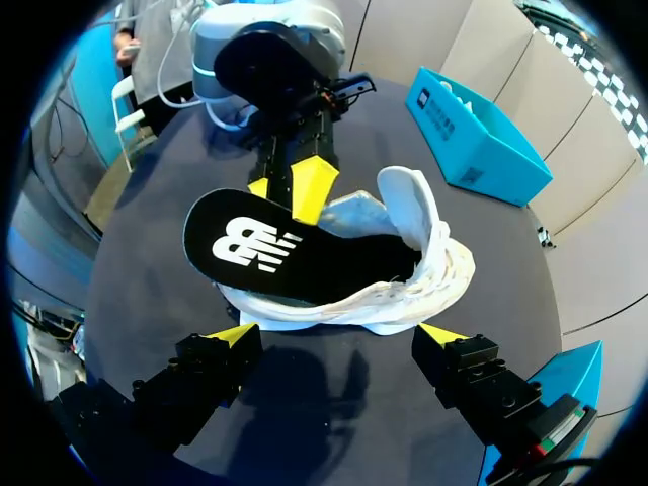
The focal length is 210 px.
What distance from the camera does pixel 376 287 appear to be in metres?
0.128

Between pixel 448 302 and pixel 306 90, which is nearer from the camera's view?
pixel 306 90

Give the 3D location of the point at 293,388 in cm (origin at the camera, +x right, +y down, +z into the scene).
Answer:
(-4.7, 14.6, 18.6)

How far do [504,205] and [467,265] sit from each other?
1.105 feet

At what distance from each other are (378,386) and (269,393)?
11.8cm

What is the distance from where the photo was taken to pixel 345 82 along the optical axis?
12.2 cm

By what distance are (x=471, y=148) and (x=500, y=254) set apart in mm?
204

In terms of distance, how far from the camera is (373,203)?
0.520 feet

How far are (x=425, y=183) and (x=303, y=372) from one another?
20.6cm

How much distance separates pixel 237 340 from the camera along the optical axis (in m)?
0.078

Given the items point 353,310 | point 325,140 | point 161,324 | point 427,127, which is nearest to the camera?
point 325,140

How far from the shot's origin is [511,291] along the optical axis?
28.9cm

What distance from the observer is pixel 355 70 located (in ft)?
4.092

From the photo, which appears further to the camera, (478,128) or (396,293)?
(478,128)

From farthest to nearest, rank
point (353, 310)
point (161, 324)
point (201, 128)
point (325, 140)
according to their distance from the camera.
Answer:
point (201, 128) > point (161, 324) > point (353, 310) > point (325, 140)

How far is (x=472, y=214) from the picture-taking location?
34.7 cm

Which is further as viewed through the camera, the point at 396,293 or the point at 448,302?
the point at 448,302

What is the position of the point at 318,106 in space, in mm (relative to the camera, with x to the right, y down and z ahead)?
(-15, -105, 131)

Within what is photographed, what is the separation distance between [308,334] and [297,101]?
221mm

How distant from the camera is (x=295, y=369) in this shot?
0.196 metres

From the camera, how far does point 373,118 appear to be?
1.407 feet

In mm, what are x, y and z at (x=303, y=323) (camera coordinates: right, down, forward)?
(-35, 75, 204)

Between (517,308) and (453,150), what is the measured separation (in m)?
0.327
